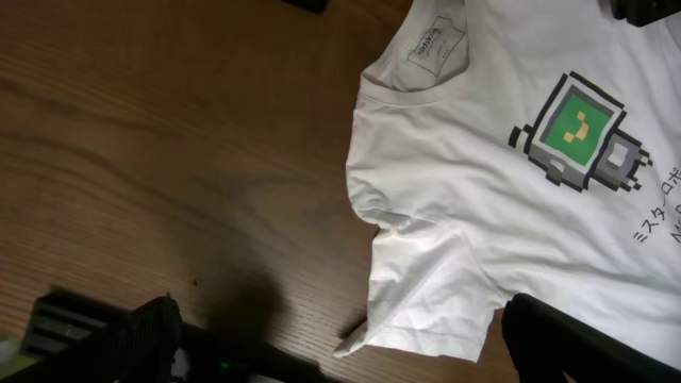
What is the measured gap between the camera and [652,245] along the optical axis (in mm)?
365

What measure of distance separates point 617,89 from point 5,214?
0.661 meters

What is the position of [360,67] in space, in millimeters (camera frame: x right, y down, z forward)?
(19, -130, 362)

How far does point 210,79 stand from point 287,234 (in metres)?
0.184

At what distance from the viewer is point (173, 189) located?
36.8 cm

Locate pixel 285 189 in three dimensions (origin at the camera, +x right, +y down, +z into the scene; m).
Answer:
(-0.060, -0.001, 0.369)

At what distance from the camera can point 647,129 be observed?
358 millimetres

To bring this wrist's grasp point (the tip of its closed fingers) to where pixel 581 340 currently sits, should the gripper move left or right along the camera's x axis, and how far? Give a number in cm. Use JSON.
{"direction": "right", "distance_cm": 5.0}

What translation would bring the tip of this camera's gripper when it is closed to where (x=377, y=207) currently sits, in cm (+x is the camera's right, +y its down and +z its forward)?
(3.7, -1.6, 26.7)

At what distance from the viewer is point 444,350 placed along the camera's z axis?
1.213 ft

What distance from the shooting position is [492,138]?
0.356 m

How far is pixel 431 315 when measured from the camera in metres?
0.366

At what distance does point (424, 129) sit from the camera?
1.161 ft

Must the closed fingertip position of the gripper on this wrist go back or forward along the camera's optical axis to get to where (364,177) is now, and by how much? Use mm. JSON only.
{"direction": "forward", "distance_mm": 263}

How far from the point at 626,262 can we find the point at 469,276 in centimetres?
16.8

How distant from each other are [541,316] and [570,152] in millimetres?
345

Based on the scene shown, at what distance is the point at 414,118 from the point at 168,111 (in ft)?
0.847

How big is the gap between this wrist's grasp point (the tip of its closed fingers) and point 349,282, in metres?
0.285

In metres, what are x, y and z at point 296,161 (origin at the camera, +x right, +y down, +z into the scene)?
(-0.049, -0.032, 0.367)

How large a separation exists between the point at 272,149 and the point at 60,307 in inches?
11.03

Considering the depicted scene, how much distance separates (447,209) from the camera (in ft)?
1.182

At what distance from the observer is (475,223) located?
361 millimetres
